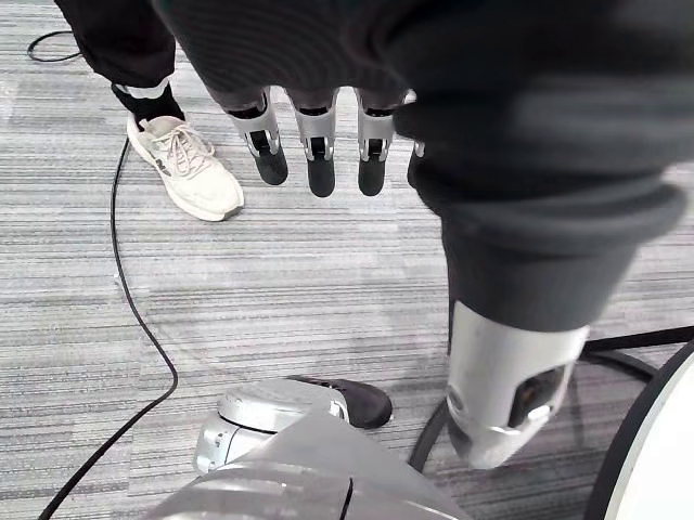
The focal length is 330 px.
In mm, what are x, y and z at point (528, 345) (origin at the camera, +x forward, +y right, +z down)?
(66, 34, 15)

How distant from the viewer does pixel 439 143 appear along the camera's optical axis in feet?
0.186

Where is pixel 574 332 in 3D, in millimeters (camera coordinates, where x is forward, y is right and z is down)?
(65, 43, 12)

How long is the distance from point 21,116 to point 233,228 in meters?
0.473

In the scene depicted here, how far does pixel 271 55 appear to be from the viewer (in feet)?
0.235

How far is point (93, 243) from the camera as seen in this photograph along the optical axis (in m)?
0.560

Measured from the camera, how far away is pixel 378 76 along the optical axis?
76mm

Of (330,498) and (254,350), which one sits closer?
(330,498)

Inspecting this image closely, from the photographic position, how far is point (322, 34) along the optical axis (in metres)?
0.061

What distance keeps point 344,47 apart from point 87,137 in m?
0.786

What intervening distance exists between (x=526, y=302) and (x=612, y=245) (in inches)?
0.63

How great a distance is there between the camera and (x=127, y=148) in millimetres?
626

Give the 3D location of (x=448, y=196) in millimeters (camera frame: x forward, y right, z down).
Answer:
(60, 17, -13)

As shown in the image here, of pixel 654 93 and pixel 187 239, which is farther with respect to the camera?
pixel 187 239

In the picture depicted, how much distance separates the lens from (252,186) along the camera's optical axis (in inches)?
24.75

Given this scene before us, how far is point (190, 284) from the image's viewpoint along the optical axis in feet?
1.811

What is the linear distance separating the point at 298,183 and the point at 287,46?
1.962 feet

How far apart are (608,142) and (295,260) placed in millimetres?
563

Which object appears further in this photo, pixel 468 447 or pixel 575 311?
pixel 468 447

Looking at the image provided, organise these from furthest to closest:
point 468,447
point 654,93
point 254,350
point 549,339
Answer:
point 254,350
point 468,447
point 549,339
point 654,93

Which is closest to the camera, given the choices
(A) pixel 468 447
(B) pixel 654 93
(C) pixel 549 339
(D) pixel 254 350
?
(B) pixel 654 93

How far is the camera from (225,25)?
0.064 m

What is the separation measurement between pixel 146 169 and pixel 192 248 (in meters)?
0.190
